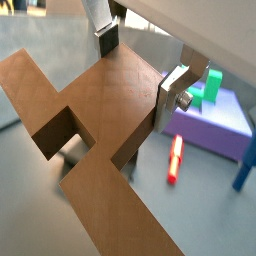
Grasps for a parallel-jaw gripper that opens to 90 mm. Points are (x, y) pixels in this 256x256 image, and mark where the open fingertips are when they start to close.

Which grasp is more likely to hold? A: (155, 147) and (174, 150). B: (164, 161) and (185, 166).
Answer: B

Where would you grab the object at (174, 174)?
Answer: [[163, 157], [185, 165]]

